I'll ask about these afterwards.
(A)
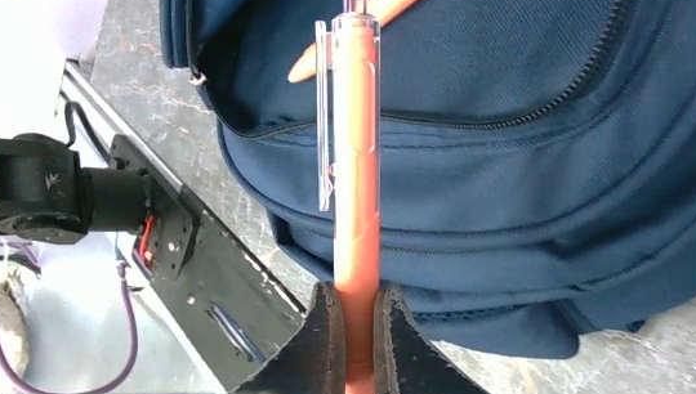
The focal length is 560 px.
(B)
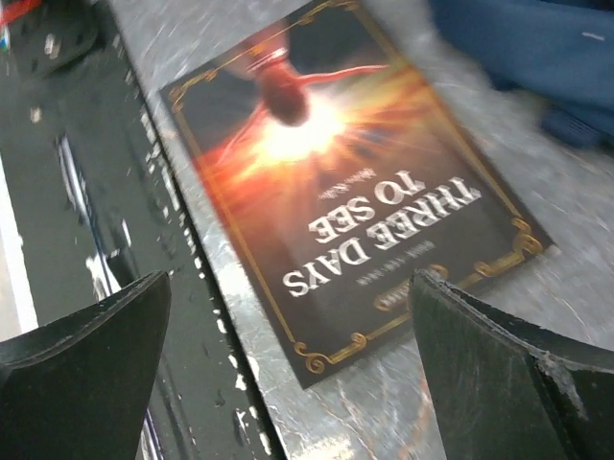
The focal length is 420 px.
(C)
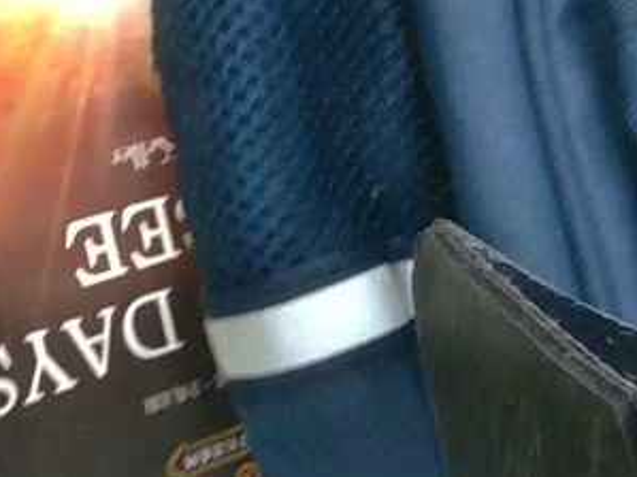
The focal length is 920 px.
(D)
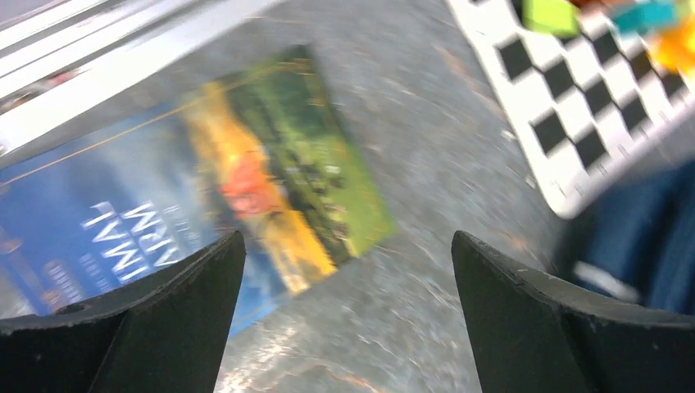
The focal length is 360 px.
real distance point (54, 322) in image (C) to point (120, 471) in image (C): 3.5 cm
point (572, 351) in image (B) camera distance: 7.7 cm
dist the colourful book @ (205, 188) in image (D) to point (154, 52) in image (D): 9.6 cm
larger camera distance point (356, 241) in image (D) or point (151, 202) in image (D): point (356, 241) in image (D)
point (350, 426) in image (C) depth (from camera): 16.0 cm
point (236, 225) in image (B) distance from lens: 23.5 cm
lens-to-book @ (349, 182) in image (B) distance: 23.6 cm
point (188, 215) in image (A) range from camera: 51.3 cm
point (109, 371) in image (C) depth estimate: 19.0 cm
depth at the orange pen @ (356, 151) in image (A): 13.2 cm
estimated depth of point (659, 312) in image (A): 22.0 cm
